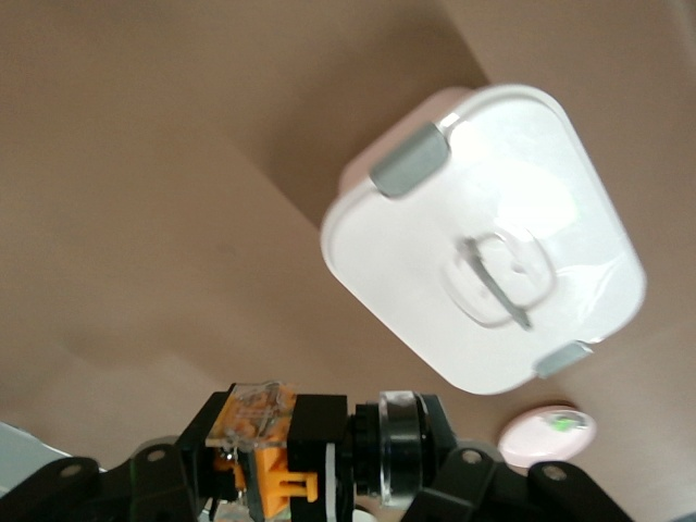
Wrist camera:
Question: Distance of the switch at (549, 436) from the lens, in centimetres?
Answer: 82.2 cm.

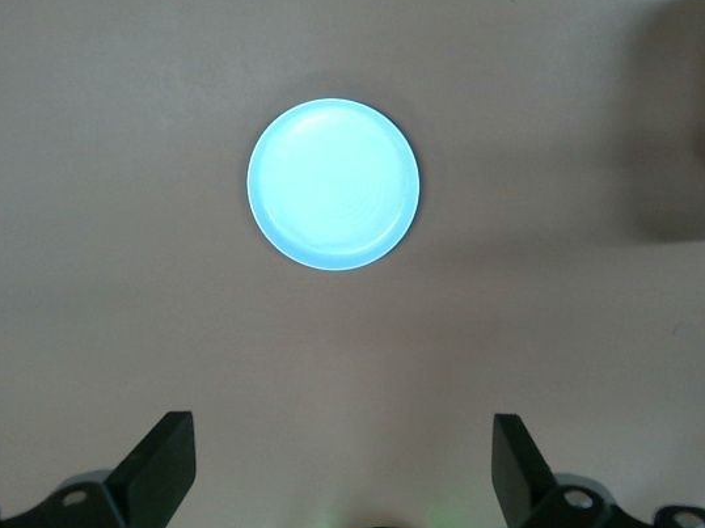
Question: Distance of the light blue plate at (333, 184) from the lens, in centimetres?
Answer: 55.9 cm.

